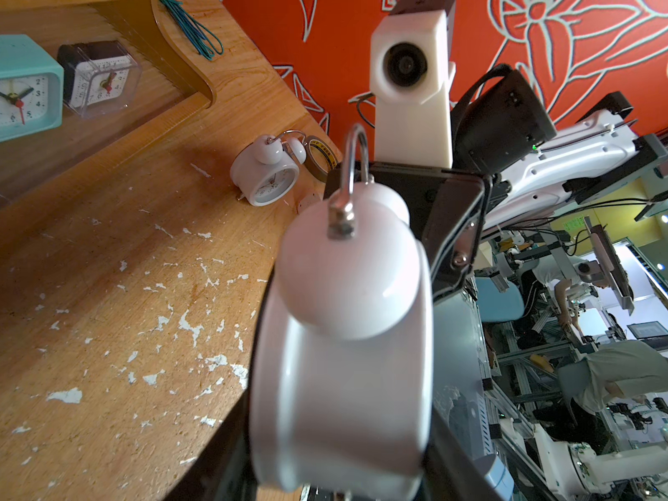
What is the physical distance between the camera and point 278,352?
0.07 metres

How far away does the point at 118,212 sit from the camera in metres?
0.27

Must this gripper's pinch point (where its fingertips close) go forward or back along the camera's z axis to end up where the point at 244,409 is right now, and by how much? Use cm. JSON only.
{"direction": "back", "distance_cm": 1.8}

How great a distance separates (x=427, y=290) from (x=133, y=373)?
26.3 cm

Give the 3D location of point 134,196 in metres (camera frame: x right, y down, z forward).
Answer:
(-0.208, -0.053, 0.290)

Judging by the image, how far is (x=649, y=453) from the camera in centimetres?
67.2

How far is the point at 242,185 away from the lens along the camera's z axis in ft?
1.20

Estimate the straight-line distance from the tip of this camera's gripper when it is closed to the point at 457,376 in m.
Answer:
0.68

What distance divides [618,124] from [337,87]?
54.6 centimetres

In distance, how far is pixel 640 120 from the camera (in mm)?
588

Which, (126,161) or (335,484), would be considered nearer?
(335,484)

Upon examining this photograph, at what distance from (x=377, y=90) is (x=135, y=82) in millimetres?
275

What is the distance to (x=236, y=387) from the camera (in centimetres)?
29.1

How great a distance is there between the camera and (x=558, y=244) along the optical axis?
0.78m

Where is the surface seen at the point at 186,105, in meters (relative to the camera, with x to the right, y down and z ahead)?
(-0.193, -0.179, 0.361)

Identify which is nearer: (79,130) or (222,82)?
(79,130)

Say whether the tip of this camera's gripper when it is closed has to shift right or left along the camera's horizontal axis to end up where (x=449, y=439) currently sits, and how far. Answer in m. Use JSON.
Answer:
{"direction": "right", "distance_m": 0.031}

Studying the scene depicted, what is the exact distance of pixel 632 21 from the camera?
50.9 centimetres

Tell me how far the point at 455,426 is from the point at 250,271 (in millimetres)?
506

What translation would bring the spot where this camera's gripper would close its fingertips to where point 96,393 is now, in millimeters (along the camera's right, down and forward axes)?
(-179, 53, 117)

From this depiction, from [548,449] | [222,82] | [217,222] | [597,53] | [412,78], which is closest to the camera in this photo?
[412,78]

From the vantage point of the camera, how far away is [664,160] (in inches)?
13.19

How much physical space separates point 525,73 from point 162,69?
27.15 inches

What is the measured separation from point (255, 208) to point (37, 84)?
9.42 inches

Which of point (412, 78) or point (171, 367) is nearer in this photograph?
point (412, 78)

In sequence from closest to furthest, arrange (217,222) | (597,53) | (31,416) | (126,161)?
(31,416) < (126,161) < (217,222) < (597,53)

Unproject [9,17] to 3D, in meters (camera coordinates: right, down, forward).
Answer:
(-0.318, -0.213, 0.266)
